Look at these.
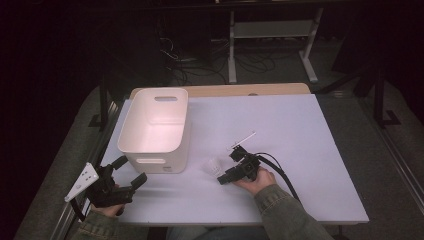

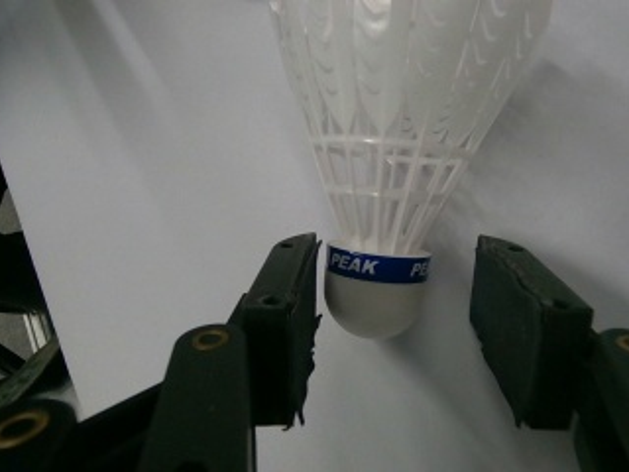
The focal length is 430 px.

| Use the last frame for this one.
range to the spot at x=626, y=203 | 9.4 centimeters |
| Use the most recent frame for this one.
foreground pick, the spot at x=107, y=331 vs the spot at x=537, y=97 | the spot at x=537, y=97 |
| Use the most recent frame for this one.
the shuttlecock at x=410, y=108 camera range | 7.5 centimeters |
